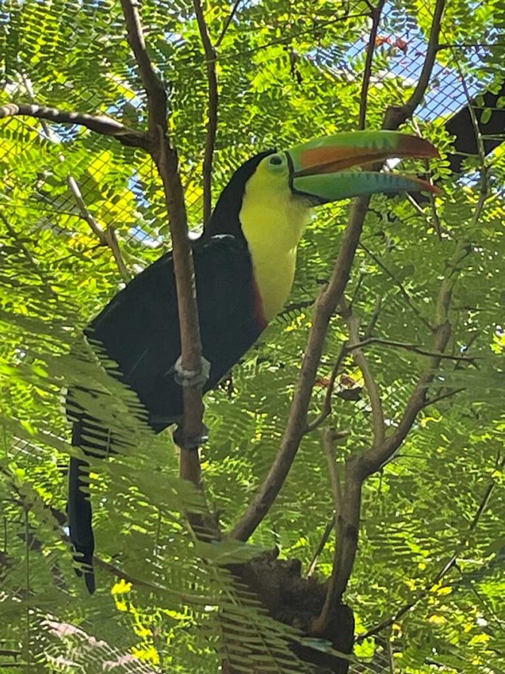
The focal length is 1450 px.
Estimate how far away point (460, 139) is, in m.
1.45
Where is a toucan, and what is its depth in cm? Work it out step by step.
Pixel: (225, 285)
Edge pixels: (70, 535), (363, 131)
Span in the image = √((363 − 70)² + (535 − 131)²) = 499 px
Actual span ≈ 46.0 cm
Distance = focal length × actual span ÷ span in the image = 1450 × 46.0 ÷ 499 = 133.7 cm
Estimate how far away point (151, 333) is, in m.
1.32
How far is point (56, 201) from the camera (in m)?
1.44
